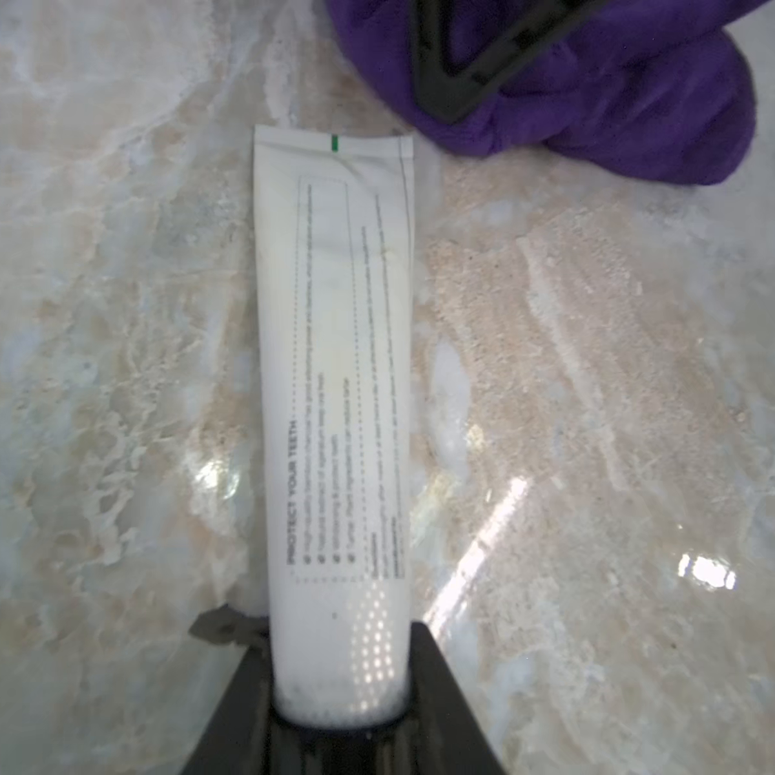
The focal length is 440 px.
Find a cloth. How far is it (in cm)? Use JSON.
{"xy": [606, 88], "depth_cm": 13.1}
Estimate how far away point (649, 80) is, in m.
0.131
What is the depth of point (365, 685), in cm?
7.6
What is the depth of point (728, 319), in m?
0.147
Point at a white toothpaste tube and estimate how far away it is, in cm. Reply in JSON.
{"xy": [338, 376], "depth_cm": 10.7}
